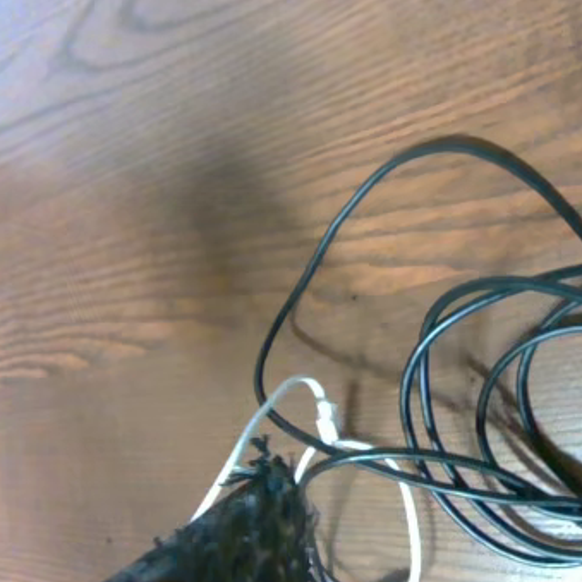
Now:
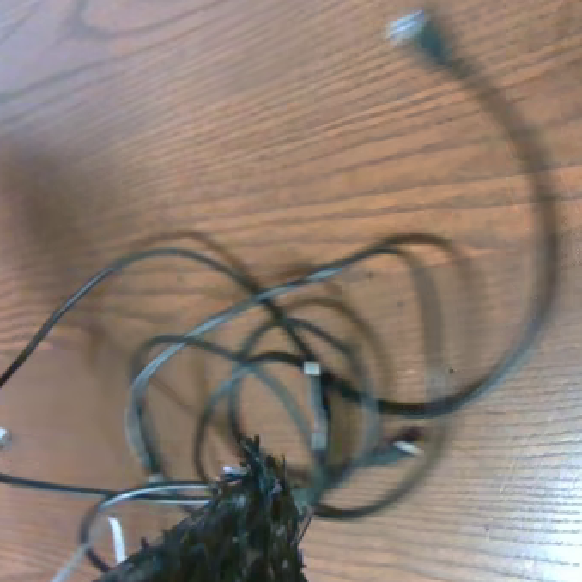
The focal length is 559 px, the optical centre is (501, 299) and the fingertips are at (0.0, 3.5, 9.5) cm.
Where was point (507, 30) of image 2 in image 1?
[479, 57]
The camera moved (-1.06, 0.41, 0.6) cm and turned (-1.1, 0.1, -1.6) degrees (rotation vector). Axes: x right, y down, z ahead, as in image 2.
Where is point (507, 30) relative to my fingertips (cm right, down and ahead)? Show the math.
In image 1: (479, 57)
Lens distortion: small
With the camera's turn undone = (479, 57) rotated by (1.1, -0.1, 1.6) degrees = (485, 44)
Disparity in x = 485 - 507 = -22 px
Pixels from centre = 485 - 501 = -16 px
Depth = (focal length * move right - pixels from centre * move ahead) / disparity = (559 * (-1.06) - (-16) * 0.6) / (-22) = (-592.54 - (-9.6)) / (-22) = -582.94 / (-22) = 26.5 cm
Right of the camera = (x - centre x) * depth / focal length = (507 - 501) * 26.5 / 559 = 0.3 cm
Down from the camera = (y - centre y) * depth / focal length = (30 - 299) * 26.5 / 559 = -12.8 cm
Offset = (right, down, depth) - fingertips = (0.3, -12.8, 26.5) - (0.0, 3.5, 9.5) = (0.3, -16.3, 17.0) cm
Between the fingers? no
